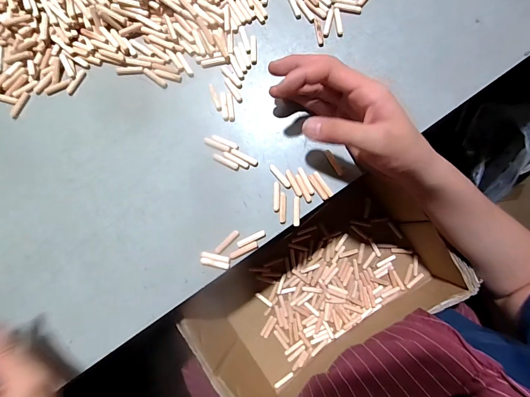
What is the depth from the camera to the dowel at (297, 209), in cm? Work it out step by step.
Opposite edges: (296, 195), (296, 227)
Actual size across the line of sight ≈ 3.2 cm
Size in the image = 227 - 195 = 32 px
Focal length ≈ 330 px
Depth = focal length × actual size / size in the image = 330 × 3.2 / 32 = 33.0 cm
